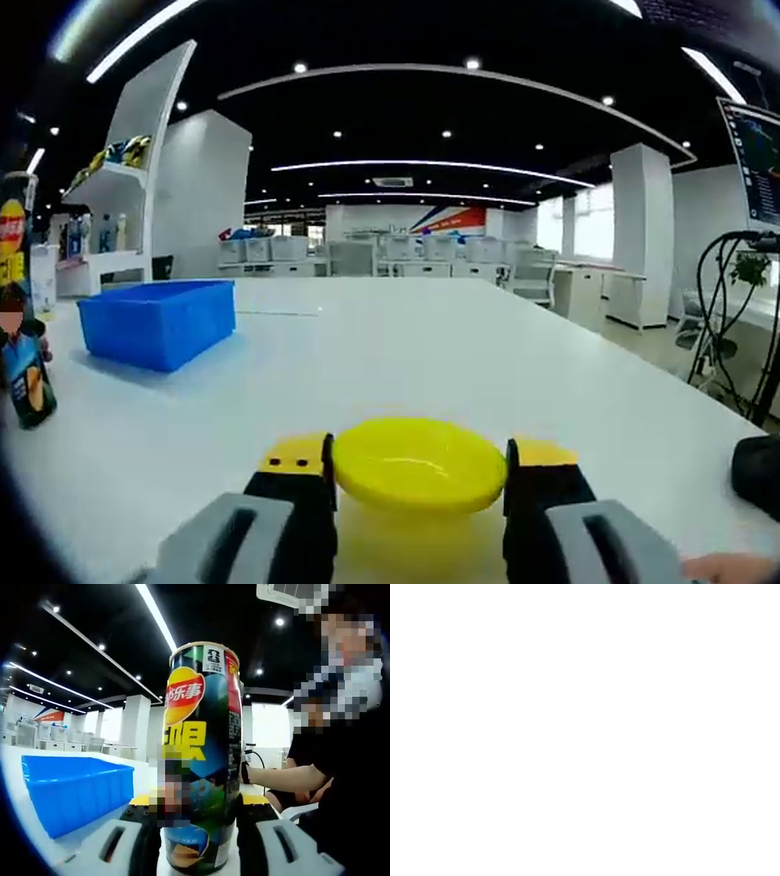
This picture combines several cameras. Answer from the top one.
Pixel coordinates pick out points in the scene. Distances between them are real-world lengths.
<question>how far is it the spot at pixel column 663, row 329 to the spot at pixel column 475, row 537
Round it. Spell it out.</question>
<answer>Four hundred fifty-eight centimetres</answer>
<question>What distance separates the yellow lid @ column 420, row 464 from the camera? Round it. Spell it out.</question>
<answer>Eight centimetres</answer>
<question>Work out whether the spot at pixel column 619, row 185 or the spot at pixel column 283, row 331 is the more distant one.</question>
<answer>The spot at pixel column 619, row 185</answer>
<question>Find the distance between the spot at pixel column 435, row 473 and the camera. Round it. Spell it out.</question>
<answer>Eight centimetres</answer>
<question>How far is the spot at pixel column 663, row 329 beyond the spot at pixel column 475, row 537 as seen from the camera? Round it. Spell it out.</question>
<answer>Two hundred fifty-one centimetres</answer>
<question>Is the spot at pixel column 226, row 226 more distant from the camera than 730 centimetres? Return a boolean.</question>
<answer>False</answer>
